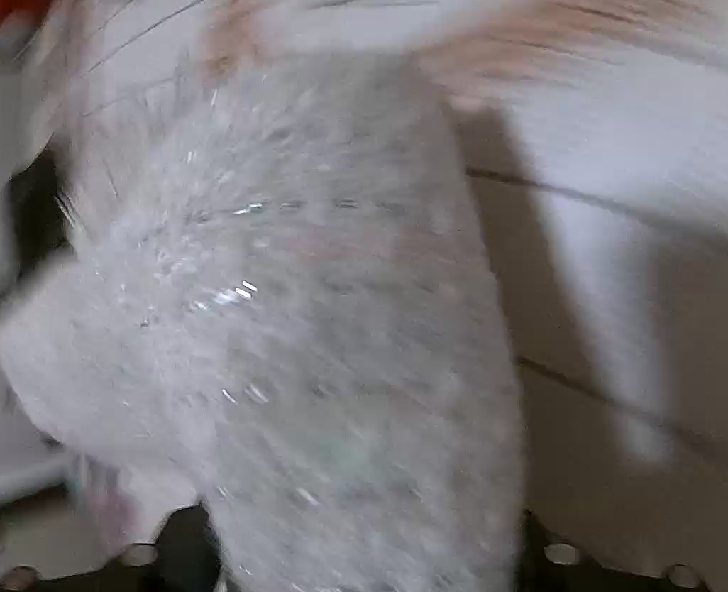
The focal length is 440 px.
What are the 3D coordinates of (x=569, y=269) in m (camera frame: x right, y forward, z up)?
(0.055, 0.109, 0.008)

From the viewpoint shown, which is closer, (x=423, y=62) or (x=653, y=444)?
(x=653, y=444)

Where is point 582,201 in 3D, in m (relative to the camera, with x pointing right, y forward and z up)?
(0.058, 0.105, 0.027)

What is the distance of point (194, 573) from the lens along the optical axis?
6.7 centimetres

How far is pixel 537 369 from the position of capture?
11.6cm

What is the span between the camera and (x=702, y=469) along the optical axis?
8.3 cm

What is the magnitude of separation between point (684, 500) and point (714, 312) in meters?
0.052

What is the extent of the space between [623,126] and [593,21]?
3.4 cm

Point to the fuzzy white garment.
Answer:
(296, 329)

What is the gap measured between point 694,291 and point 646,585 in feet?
0.230

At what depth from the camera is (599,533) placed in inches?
4.00

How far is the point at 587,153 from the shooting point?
0.336 ft

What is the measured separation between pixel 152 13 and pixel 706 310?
36.2 centimetres

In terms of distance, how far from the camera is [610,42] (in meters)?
0.092

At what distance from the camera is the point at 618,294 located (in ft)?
0.329

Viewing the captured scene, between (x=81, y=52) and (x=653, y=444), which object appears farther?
(x=81, y=52)

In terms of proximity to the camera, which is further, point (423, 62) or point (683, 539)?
point (423, 62)

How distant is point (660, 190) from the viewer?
9.1 cm
